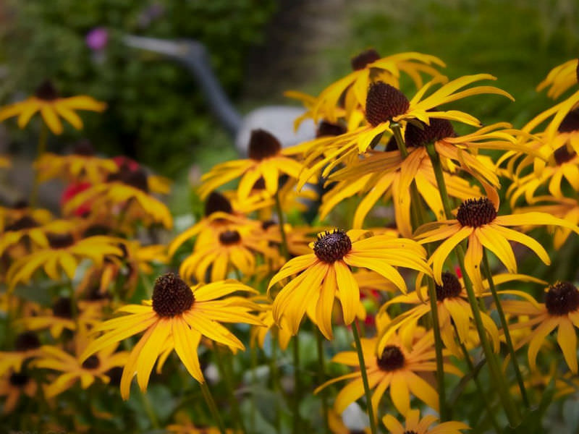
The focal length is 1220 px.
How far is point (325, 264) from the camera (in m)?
0.475
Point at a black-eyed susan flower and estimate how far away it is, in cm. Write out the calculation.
Pixel: (175, 325)
Endpoints: (81, 361), (255, 291)
Apparent span = √((255 - 81)² + (361 - 291)²) = 188 px
Real span ≈ 7.6 cm
Depth = focal length · real span / apparent span = 1220 · 7.6 / 188 = 49.3 cm
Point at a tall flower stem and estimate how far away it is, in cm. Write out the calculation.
Pixel: (431, 286)
Endpoints: (396, 124), (449, 417)
Apparent span = √((449 - 396)² + (417 - 124)²) = 298 px
Real span ≈ 12.1 cm
Depth = focal length · real span / apparent span = 1220 · 12.1 / 298 = 49.5 cm
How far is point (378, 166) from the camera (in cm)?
49.1
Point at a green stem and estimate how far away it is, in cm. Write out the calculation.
Pixel: (474, 302)
Endpoints: (428, 144), (513, 426)
Apparent span = √((513 - 428)² + (426 - 144)²) = 295 px
Real span ≈ 11.7 cm
Depth = focal length · real span / apparent span = 1220 · 11.7 / 295 = 48.4 cm
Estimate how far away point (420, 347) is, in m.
0.556
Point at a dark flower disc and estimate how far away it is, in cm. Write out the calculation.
Pixel: (171, 296)
Endpoints: (167, 273), (174, 315)
Apparent span = √((174 - 167)² + (315 - 273)²) = 43 px
Real span ≈ 1.8 cm
Depth = focal length · real span / apparent span = 1220 · 1.8 / 43 = 51.1 cm
